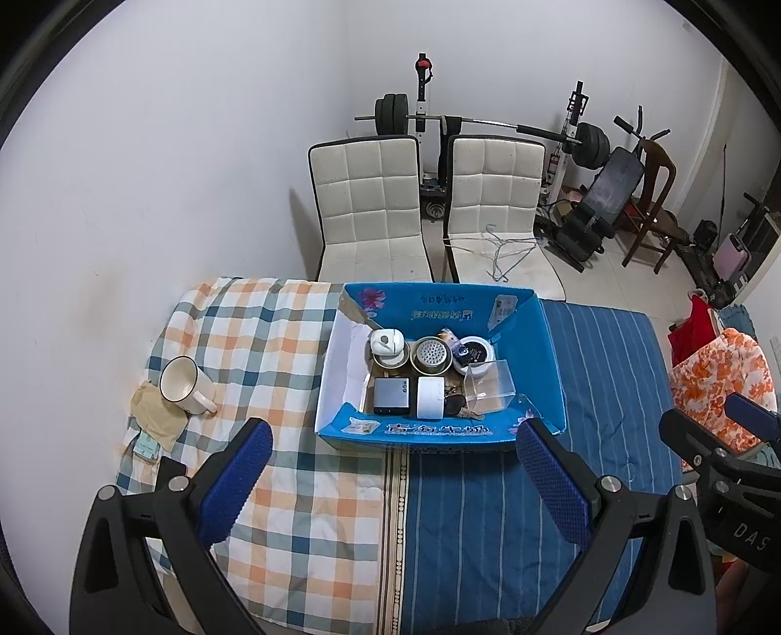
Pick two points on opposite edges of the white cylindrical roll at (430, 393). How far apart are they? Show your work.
True span ≈ 6.5 cm
Endpoints: (430, 376), (430, 419)
Apparent span = 419 − 376 = 43 px
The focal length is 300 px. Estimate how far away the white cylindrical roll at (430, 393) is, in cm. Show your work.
Depth = focal length × true span ÷ apparent span = 300 × 6.5 ÷ 43 = 45.3 cm
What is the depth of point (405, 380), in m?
0.478
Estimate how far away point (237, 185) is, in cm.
73.8
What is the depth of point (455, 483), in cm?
41.9
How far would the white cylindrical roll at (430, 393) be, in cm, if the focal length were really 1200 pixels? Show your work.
Depth = focal length × true span ÷ apparent span = 1200 × 6.5 ÷ 43 = 181.4 cm
